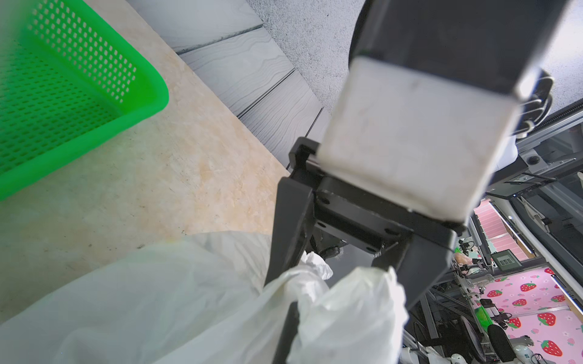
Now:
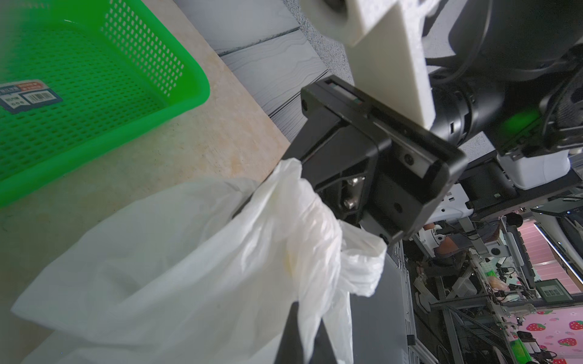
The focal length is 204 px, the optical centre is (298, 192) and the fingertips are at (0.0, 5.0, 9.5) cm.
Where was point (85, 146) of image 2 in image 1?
[22, 168]
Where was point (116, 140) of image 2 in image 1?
[60, 160]
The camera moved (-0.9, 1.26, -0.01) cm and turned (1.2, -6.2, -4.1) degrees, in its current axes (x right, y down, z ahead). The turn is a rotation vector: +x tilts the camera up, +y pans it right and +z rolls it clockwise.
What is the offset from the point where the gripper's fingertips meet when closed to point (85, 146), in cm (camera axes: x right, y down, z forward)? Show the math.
In image 1: (22, 168)
Lens distortion: small, but non-square pixels can throw off triangulation
Estimated depth: about 20.6 cm
Right of the camera: about -21.6 cm
Down from the camera: about -4.4 cm
From the fingertips = (right, down, depth) - fingertips = (-21.6, -4.4, 20.6) - (0.0, 5.0, 9.5) = (-21.6, -9.4, 11.1) cm
If I closed now, would that point be between the fingertips? no
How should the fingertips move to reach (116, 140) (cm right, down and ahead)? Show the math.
In image 1: (60, 160)
Lens distortion: small, but non-square pixels can throw off triangulation
Estimated depth: about 23.1 cm
Right of the camera: about -20.6 cm
Down from the camera: about -5.6 cm
From the fingertips = (right, down, depth) - fingertips = (-20.6, -5.6, 23.1) - (0.0, 5.0, 9.5) = (-20.6, -10.6, 13.6) cm
If I closed now, would that point be between the fingertips? no
